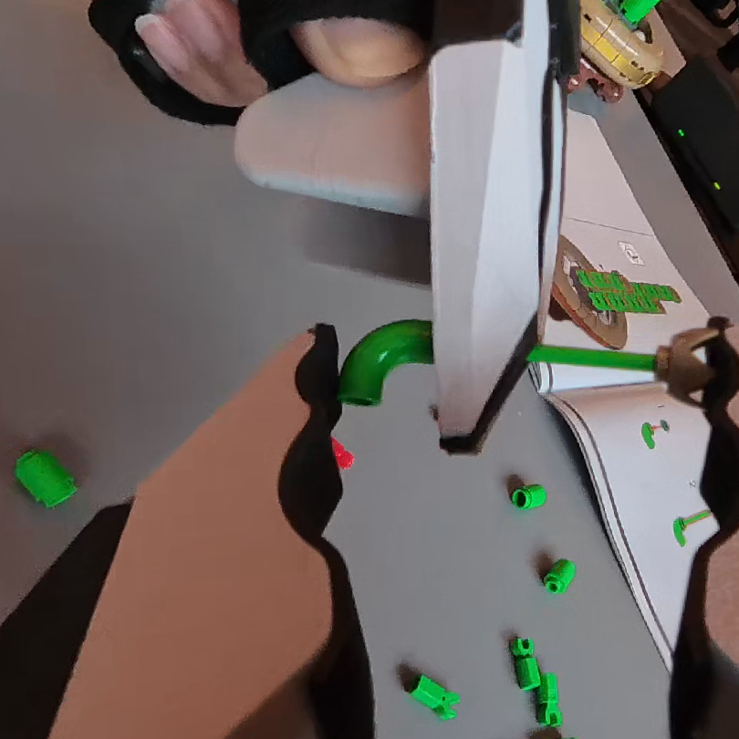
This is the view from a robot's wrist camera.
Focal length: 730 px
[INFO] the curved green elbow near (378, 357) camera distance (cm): 12.5
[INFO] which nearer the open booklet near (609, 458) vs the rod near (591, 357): rod
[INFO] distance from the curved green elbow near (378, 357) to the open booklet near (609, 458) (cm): 18.2
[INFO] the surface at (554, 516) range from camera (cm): 25.5
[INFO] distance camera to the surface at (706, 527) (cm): 29.6
